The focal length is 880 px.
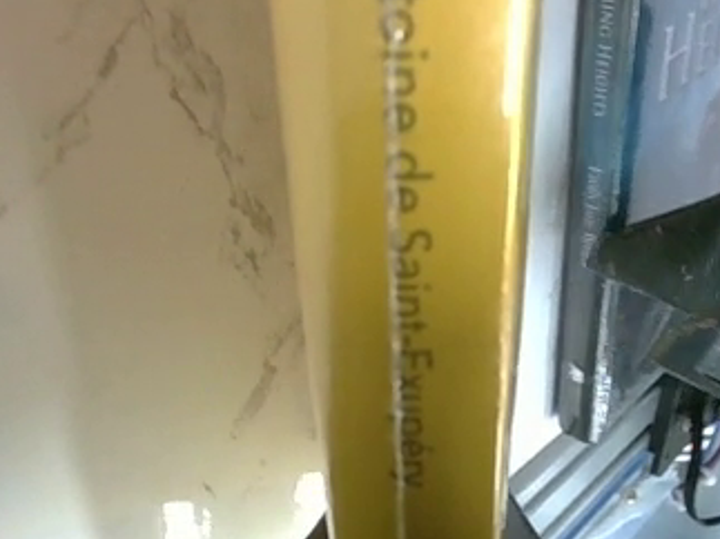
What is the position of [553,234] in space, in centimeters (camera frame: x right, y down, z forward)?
(6.5, -1.1, 29.1)

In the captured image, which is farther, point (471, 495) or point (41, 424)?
point (41, 424)

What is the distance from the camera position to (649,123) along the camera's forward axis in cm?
27.4

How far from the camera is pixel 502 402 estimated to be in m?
0.063

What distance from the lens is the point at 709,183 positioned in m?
0.339

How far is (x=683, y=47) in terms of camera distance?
0.901 feet

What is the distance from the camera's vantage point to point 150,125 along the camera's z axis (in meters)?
0.158

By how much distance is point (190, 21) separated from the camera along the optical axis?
0.523ft

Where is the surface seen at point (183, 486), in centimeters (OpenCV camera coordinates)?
(-3.8, 4.8, 19.1)

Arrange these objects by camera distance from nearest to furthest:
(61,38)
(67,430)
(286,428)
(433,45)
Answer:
(433,45)
(61,38)
(67,430)
(286,428)

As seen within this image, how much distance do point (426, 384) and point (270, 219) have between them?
0.429ft

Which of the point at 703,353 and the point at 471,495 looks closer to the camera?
the point at 471,495

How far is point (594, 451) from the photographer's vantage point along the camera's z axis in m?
0.401

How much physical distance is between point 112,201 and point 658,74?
18.0cm

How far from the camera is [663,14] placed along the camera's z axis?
25.6cm

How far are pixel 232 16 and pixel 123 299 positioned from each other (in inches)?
2.17

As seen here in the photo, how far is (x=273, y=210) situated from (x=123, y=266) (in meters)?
0.038

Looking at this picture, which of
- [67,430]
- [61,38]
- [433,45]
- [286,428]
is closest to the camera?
[433,45]

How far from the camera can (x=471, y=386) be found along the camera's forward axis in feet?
0.201

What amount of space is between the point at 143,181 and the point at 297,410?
77mm

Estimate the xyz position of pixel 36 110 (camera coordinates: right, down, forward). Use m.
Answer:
(-0.049, -0.024, 0.141)

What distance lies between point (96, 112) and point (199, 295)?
43 millimetres

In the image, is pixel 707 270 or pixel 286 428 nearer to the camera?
pixel 286 428
